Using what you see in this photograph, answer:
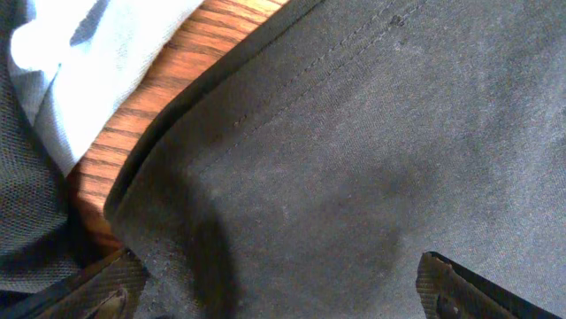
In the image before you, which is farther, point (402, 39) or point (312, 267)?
point (312, 267)

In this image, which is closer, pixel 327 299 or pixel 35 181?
pixel 35 181

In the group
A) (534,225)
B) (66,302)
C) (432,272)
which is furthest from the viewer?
(534,225)

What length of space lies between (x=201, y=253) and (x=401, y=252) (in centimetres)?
7.8

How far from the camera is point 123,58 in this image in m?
0.087

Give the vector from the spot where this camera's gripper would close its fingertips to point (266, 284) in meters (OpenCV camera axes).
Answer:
(-0.006, 0.016, 0.019)

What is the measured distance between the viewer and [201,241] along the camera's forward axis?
0.103 m

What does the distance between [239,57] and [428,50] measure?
62 mm

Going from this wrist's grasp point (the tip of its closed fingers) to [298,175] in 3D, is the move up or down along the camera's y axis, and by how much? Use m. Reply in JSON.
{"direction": "up", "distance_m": 0.028}

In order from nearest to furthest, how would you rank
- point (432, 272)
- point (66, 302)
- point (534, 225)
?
1. point (66, 302)
2. point (432, 272)
3. point (534, 225)

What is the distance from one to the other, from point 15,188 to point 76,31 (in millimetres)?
50

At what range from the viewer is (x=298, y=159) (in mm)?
101

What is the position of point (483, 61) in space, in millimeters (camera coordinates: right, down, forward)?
(66, -33, 94)

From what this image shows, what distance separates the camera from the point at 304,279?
0.377 ft

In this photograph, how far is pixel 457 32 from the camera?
92mm

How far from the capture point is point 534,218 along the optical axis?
11.1 centimetres

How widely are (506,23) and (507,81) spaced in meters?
0.018

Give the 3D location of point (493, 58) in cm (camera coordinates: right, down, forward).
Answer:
(6.9, -3.4, 9.4)

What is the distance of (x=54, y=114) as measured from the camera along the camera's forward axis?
0.090 meters

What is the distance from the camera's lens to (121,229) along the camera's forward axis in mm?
89

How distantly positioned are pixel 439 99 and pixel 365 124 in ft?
0.086

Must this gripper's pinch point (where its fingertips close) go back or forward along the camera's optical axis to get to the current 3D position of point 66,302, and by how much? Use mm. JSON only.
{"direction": "back", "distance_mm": 34}

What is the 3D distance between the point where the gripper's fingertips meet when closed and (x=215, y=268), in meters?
0.029

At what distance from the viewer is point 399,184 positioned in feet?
0.349

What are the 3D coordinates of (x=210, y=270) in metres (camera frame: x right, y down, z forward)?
(-0.028, 0.041, 0.107)

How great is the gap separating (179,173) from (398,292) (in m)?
0.100

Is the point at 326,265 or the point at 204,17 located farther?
the point at 326,265
